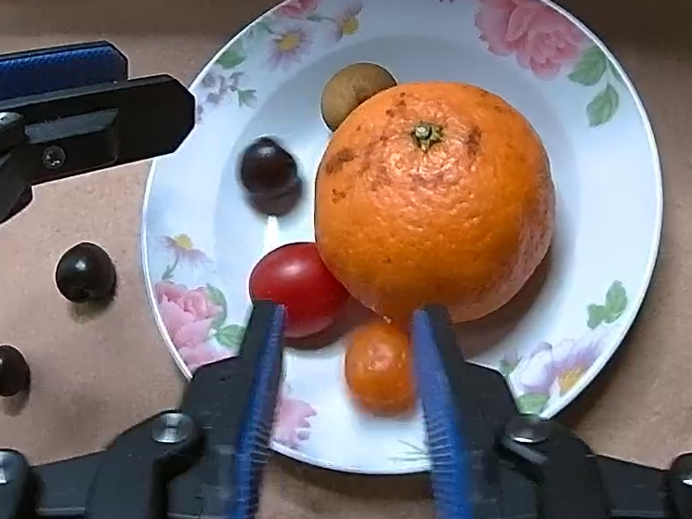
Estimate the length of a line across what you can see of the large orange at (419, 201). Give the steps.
Actual size ~ 6.5 cm
Edge pixels: (315, 201), (554, 201)
Size in pixels = 554 - 315 = 239 px
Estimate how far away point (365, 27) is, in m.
0.212
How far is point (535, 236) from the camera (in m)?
0.145
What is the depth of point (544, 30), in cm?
18.1
